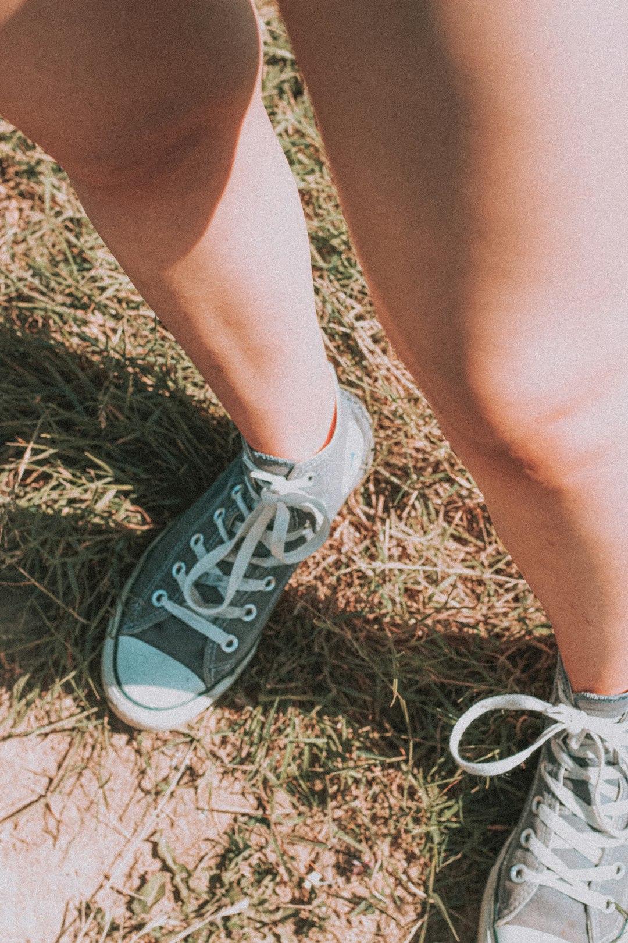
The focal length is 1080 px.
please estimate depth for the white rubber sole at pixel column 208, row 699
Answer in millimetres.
730 millimetres
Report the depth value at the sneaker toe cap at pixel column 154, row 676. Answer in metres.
0.725 metres
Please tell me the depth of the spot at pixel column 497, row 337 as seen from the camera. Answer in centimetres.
43.5 centimetres
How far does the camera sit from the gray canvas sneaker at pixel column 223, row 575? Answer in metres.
0.731 metres
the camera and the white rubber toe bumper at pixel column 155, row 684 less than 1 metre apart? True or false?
True
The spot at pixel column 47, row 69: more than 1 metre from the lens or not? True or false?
False
